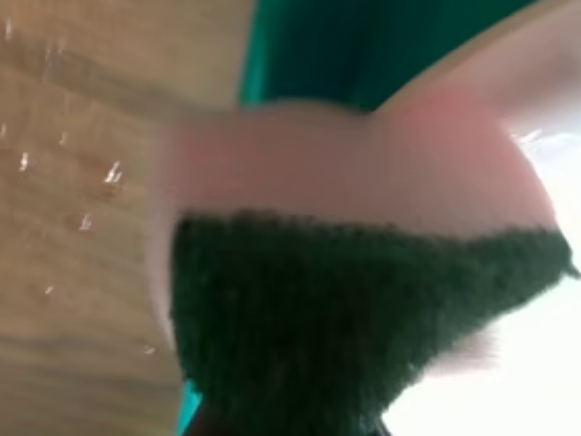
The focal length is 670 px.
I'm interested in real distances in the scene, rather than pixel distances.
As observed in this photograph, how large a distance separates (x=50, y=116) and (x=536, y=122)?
9.5 centimetres

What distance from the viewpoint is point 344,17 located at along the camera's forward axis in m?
0.096

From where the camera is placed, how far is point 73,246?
16.2 centimetres

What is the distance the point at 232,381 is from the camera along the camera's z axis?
0.223 ft

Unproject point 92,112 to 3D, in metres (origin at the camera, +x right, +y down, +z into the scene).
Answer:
(-0.040, -0.021, 0.132)

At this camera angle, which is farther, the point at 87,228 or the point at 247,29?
the point at 87,228

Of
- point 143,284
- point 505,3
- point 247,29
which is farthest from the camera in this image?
point 143,284

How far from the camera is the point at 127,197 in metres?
0.144

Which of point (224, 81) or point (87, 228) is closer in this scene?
point (224, 81)

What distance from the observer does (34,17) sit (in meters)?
0.122

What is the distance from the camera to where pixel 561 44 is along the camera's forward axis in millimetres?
85

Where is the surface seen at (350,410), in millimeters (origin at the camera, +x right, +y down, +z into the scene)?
(6, 19, 69)

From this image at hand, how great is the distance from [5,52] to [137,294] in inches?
2.56

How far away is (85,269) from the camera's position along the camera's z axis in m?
0.166

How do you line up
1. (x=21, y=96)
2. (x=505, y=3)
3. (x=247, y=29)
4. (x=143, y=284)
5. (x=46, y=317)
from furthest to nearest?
(x=46, y=317) → (x=143, y=284) → (x=21, y=96) → (x=247, y=29) → (x=505, y=3)

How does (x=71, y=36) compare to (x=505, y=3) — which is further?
(x=71, y=36)

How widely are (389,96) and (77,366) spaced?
0.459ft

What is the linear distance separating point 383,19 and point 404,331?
0.151ft

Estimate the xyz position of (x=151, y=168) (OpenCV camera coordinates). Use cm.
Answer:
(-2.8, -1.0, 13.5)

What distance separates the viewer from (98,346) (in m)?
0.187

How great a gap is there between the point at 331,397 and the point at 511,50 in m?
0.051

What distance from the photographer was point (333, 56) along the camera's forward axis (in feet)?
0.330
